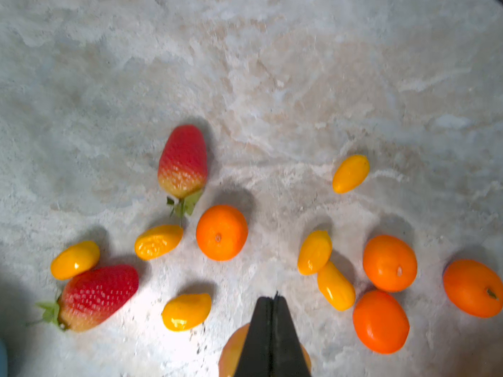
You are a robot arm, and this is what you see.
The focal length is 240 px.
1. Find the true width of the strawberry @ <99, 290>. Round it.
4 centimeters wide.
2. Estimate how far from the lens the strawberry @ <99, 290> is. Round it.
About 19 centimeters.
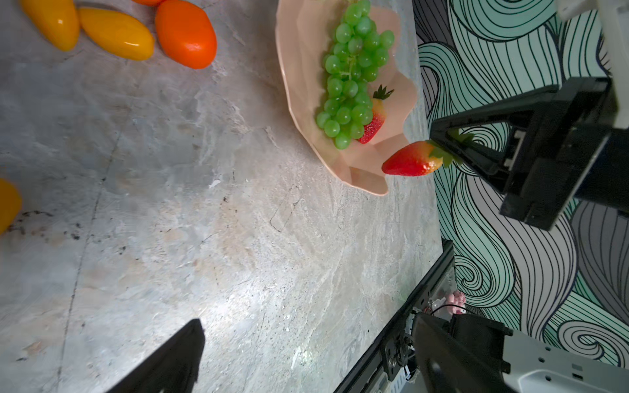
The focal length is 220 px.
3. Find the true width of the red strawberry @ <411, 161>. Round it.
3 centimeters wide.
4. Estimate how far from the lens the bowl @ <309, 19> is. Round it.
About 25 centimeters.
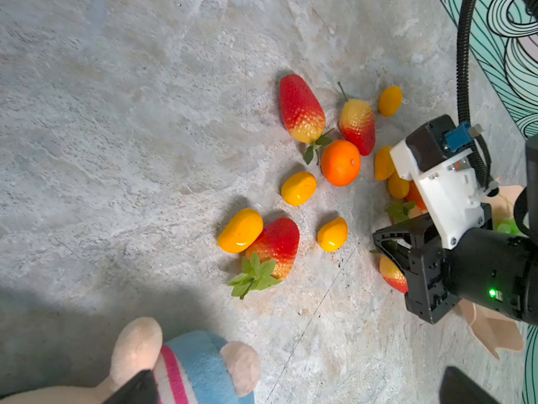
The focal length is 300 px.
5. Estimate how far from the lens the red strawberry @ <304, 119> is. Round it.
About 26 centimeters.
